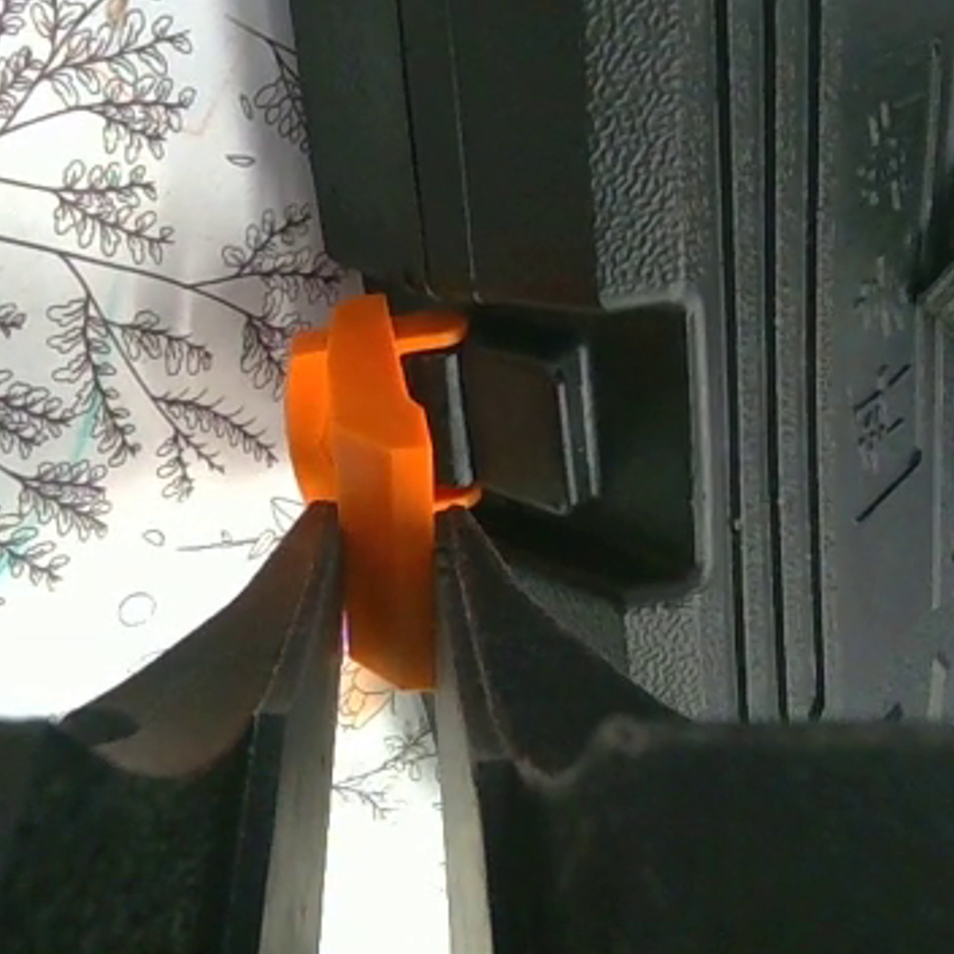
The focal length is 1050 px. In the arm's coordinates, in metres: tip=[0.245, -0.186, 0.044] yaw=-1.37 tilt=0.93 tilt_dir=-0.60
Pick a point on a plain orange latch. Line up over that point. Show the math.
Plain orange latch: at (355, 420)
Going straight down, the gripper lands at: (242, 465)
Error right in the picture ~ -0.013 m (measured parallel to the ground, though from here the point appears right of the landing spot)
Error up in the picture ~ 0.021 m
Picture right, in the arm's axes = (cos(yaw), sin(yaw)) = (cos(-1.37), sin(-1.37)) = (0.199, -0.980)
Picture up, in the arm's axes = (-sin(yaw), cos(yaw)) = (0.980, 0.199)
Move = error right * picture right + error up * picture up = -0.013 * (0.199, -0.980) + 0.021 * (0.980, 0.199) = (0.018, 0.017) m
New position = tip + move = (0.245, -0.186) + (0.018, 0.017) = (0.263, -0.169) m
Distance to move = sqrt(0.018**2 + 0.017**2) = 0.025 m
Lined up before moving (within 0.02 m)? 0.025 >= 0.02, so no
